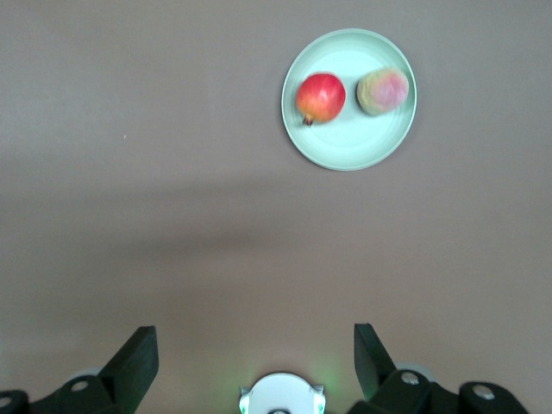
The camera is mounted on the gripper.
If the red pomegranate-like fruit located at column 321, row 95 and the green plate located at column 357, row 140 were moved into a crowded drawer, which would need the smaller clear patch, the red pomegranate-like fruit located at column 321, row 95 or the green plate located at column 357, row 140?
The red pomegranate-like fruit
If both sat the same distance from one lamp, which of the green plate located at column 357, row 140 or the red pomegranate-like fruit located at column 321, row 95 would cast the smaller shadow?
The red pomegranate-like fruit
